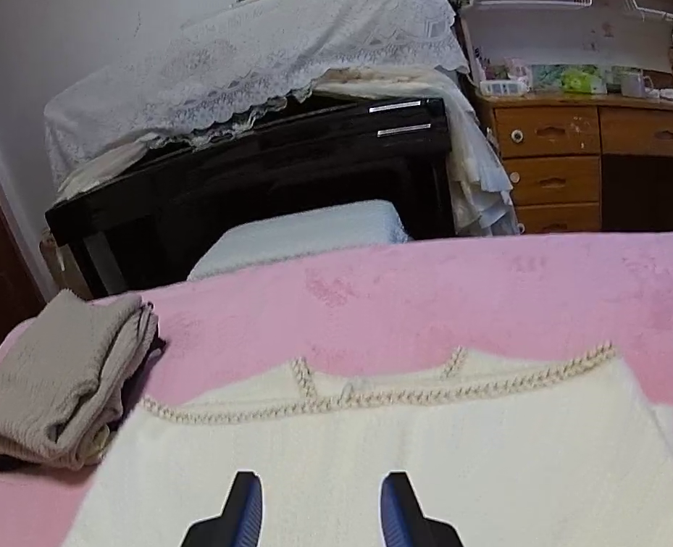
**Question:** Distance of point (x=476, y=8) from camera < 60cm? Yes or no?
**Answer:** no

**Question:** Point (x=95, y=210) is how far from the camera? Round it.
**Answer:** roughly 145cm

**Question:** Identify the one closer to the camera: point (x=375, y=91) or point (x=518, y=255).
**Answer:** point (x=518, y=255)

**Question:** Not the pixel distance, the real one: how far is point (x=591, y=422) from point (x=631, y=502)? Round it.
**Answer:** roughly 8cm

